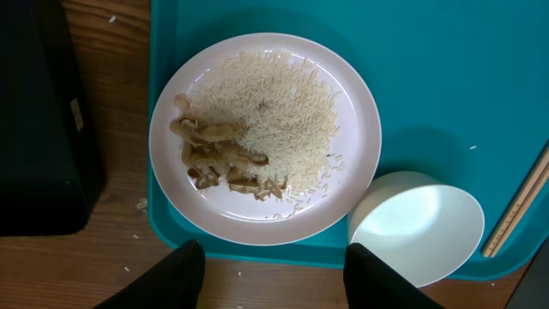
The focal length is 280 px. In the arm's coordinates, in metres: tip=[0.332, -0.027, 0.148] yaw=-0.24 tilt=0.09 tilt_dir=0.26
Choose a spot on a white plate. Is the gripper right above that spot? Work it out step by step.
White plate: pixel (235, 217)
Going straight down, the gripper lands at: (260, 130)
Gap right in the picture ~ -0.024 m
Gap up in the picture ~ -0.091 m
Picture right, in the arm's axes = (cos(yaw), sin(yaw)) = (cos(-0.24), sin(-0.24)) = (0.971, -0.238)
Picture up, in the arm's axes = (-sin(yaw), cos(yaw)) = (0.238, 0.971)
Move = gap right * picture right + gap up * picture up = -0.024 * (0.971, -0.238) + (-0.091) * (0.238, 0.971) = (-0.045, -0.083) m
Goal = tip + move = (0.332, -0.027) + (-0.045, -0.083) = (0.287, -0.110) m
Length of the move = sqrt((-0.045)**2 + (-0.083)**2) = 0.094 m
Lined up (within 0.02 m)? 0.094 >= 0.02, so no
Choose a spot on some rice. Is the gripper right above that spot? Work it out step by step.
Rice: pixel (260, 90)
Going straight down, the gripper lands at: (260, 130)
Gap right in the picture ~ 0.001 m
Gap up in the picture ~ 0.030 m
Picture right, in the arm's axes = (cos(yaw), sin(yaw)) = (cos(-0.24), sin(-0.24)) = (0.971, -0.238)
Picture up, in the arm's axes = (-sin(yaw), cos(yaw)) = (0.238, 0.971)
Move = gap right * picture right + gap up * picture up = 0.001 * (0.971, -0.238) + 0.030 * (0.238, 0.971) = (0.008, 0.029) m
Goal = tip + move = (0.332, -0.027) + (0.008, 0.029) = (0.340, 0.002) m
Length of the move = sqrt(0.008**2 + 0.029**2) = 0.030 m
Lined up (within 0.02 m)? 0.030 >= 0.02, so no
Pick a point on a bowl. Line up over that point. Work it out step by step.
Bowl: pixel (416, 219)
Going straight down, the gripper lands at: (260, 130)
Gap right in the picture ~ 0.161 m
Gap up in the picture ~ -0.104 m
Picture right, in the arm's axes = (cos(yaw), sin(yaw)) = (cos(-0.24), sin(-0.24)) = (0.971, -0.238)
Picture up, in the arm's axes = (-sin(yaw), cos(yaw)) = (0.238, 0.971)
Move = gap right * picture right + gap up * picture up = 0.161 * (0.971, -0.238) + (-0.104) * (0.238, 0.971) = (0.132, -0.139) m
Goal = tip + move = (0.332, -0.027) + (0.132, -0.139) = (0.464, -0.166) m
Length of the move = sqrt(0.132**2 + (-0.139)**2) = 0.192 m
Lined up before moving (within 0.02 m)? 0.192 >= 0.02, so no
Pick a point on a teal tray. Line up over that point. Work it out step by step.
Teal tray: pixel (449, 58)
Going straight down, the gripper lands at: (260, 130)
Gap right in the picture ~ 0.154 m
Gap up in the picture ~ 0.053 m
Picture right, in the arm's axes = (cos(yaw), sin(yaw)) = (cos(-0.24), sin(-0.24)) = (0.971, -0.238)
Picture up, in the arm's axes = (-sin(yaw), cos(yaw)) = (0.238, 0.971)
Move = gap right * picture right + gap up * picture up = 0.154 * (0.971, -0.238) + 0.053 * (0.238, 0.971) = (0.162, 0.015) m
Goal = tip + move = (0.332, -0.027) + (0.162, 0.015) = (0.494, -0.012) m
Length of the move = sqrt(0.162**2 + 0.015**2) = 0.163 m
Lined up before moving (within 0.02 m)? 0.163 >= 0.02, so no
